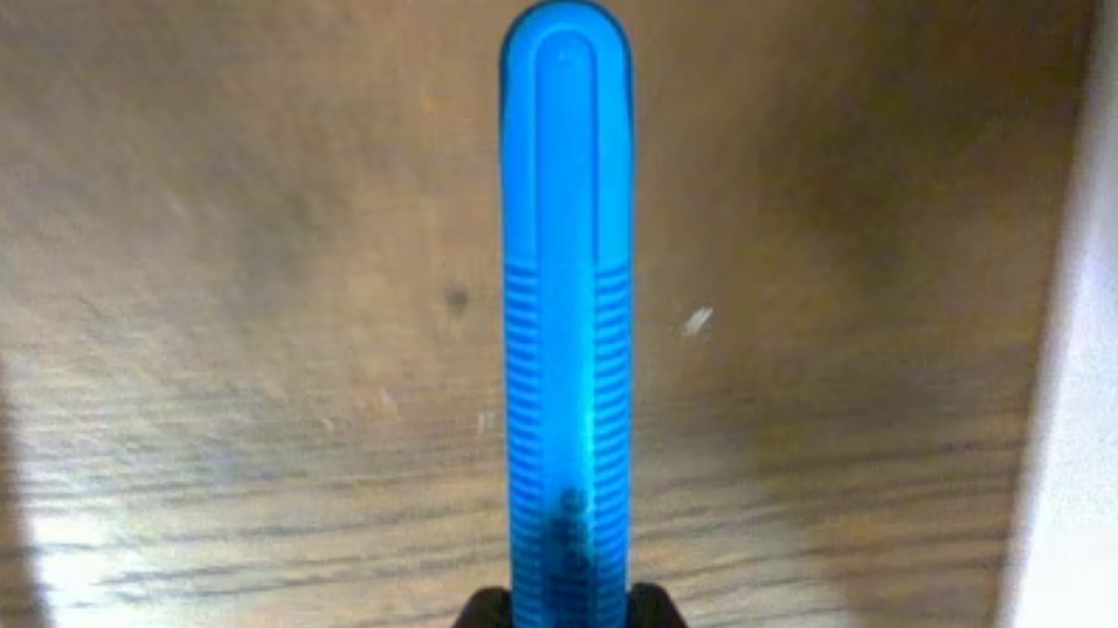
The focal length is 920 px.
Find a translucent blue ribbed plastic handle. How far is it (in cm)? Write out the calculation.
Pixel: (567, 71)
Opposite edges: (508, 406), (629, 406)
Span in pixels = 629 - 508 = 121 px
True span ≈ 1.0 cm
Depth = focal length × true span / span in pixels = 920 × 1.0 / 121 = 7.6 cm
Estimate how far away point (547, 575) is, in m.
0.078
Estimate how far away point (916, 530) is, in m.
0.151
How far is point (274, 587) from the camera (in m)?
0.150
